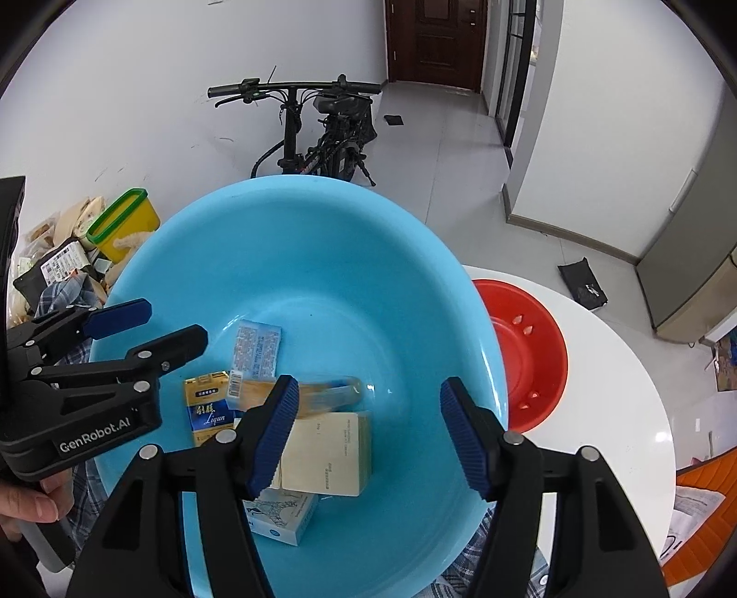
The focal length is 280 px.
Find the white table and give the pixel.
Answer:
[612,368]

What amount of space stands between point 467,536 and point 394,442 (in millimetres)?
108

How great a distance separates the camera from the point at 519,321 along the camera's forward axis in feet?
0.903

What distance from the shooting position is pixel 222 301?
9.69 inches

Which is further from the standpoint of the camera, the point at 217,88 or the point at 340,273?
the point at 217,88

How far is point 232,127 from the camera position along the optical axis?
2.987 feet

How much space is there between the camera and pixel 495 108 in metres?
2.156

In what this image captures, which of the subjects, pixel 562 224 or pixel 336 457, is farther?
pixel 562 224

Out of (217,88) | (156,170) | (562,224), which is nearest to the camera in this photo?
(217,88)

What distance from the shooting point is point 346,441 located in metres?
0.168

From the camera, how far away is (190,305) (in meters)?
0.226

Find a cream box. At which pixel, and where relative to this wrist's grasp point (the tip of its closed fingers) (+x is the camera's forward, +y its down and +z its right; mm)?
[331, 452], offset (38, 58, -24)

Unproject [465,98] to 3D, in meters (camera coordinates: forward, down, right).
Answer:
(2.539, -2.511, 1.181)

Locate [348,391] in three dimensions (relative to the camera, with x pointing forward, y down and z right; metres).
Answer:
(0.216, 0.065, -0.015)

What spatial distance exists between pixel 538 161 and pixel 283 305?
134.6 centimetres

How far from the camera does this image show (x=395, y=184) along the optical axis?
5.205 feet

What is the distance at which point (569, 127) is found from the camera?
0.796 metres

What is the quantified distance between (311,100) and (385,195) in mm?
811

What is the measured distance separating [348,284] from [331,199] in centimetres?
7.8

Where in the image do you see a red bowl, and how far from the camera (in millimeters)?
(529, 349), 264 millimeters
